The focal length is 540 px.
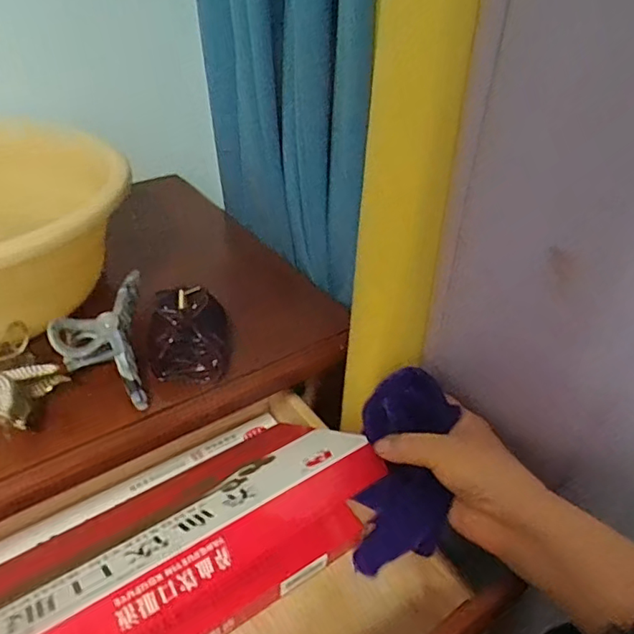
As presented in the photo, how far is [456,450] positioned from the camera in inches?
14.35

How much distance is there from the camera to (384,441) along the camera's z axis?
39.5cm

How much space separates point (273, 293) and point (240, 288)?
0.040 meters

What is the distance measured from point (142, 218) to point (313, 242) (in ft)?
0.872

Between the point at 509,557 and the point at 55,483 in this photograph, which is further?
the point at 55,483

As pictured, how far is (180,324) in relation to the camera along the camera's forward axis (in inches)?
16.52

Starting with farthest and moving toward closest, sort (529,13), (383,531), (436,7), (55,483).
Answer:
(55,483) > (383,531) > (529,13) > (436,7)

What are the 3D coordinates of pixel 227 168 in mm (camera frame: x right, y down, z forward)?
(-103, -171, 625)

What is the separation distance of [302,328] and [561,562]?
0.300 metres

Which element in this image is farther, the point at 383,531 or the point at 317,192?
the point at 317,192

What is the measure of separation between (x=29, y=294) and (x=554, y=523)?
0.458 metres

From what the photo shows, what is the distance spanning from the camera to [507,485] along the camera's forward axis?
347 millimetres

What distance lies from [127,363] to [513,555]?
11.48 inches

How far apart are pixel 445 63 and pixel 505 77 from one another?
5.19 inches

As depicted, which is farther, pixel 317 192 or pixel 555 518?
pixel 317 192

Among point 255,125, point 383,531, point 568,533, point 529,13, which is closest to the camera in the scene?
point 568,533

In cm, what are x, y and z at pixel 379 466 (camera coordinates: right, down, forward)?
(4.6, 11.0, 40.0)

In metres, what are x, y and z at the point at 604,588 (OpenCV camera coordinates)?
(0.161, 0.152, 0.305)

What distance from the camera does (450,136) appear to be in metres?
0.318

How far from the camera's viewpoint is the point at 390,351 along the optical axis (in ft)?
1.356

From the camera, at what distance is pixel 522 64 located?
0.376 meters

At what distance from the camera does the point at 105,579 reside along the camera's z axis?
0.322m

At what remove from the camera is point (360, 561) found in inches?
16.17
